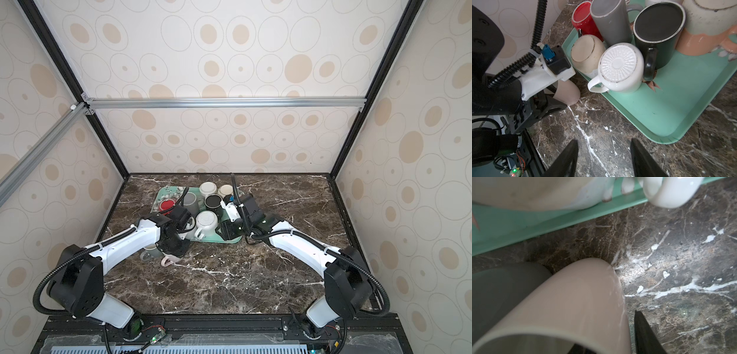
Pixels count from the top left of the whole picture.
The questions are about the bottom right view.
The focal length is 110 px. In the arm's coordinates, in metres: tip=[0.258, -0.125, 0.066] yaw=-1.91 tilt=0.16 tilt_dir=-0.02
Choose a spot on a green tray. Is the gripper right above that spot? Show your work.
Green tray: at (511, 224)
Where the gripper would land: (617, 280)
Offset right in the image ≈ -0.121 m
Offset up in the image ≈ 0.070 m
Image right, in the arm's axes = (cos(yaw), sin(yaw)) = (cos(-1.91), sin(-1.91)) = (-0.333, -0.943)
Image up, in the arm's axes = (-sin(yaw), cos(yaw)) = (0.943, -0.333)
Move = offset right * image right + offset up * image up = -0.121 * (-0.333, -0.943) + 0.070 * (0.943, -0.333) = (0.106, 0.091) m
New position = tip + move = (0.258, -0.125) + (0.106, 0.091) = (0.364, -0.034) m
Distance to move = sqrt(0.106^2 + 0.091^2) = 0.140 m
Lined up (within 0.02 m)? 0.140 >= 0.02, so no
